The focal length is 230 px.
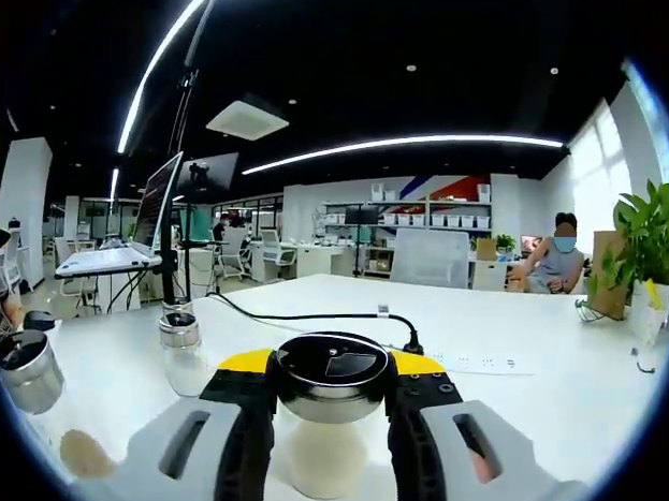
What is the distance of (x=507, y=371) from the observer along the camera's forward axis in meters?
0.218

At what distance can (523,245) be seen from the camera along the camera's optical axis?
7.219 ft

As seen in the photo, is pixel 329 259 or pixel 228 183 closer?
pixel 228 183

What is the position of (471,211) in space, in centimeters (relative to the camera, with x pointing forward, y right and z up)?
(414.0, 292.6, 82.2)

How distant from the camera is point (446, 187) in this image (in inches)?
180.50

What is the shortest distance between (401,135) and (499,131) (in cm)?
175.5

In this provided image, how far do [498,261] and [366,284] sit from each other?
2133 mm

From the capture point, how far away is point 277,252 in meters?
3.670

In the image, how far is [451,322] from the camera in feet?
1.458

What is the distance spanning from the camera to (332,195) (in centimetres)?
557.2

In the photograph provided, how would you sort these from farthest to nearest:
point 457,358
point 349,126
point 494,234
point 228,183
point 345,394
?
point 494,234 → point 349,126 → point 228,183 → point 457,358 → point 345,394

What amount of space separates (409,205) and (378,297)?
474.0 cm

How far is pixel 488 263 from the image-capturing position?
2151mm

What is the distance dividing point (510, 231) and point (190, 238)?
17.271 ft

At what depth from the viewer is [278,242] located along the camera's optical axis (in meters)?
3.700

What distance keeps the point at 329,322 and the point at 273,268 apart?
11.803ft

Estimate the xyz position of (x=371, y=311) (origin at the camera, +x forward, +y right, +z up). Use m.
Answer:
(0.543, 0.091, -0.152)

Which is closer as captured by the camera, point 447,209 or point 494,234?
point 494,234

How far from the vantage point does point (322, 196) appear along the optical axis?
18.531ft

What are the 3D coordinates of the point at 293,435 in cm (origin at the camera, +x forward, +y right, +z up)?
(15.3, -3.7, -16.9)

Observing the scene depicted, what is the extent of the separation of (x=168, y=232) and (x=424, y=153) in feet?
15.623

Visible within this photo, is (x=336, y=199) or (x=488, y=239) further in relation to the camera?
(x=336, y=199)

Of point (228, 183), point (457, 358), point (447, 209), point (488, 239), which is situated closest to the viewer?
point (457, 358)
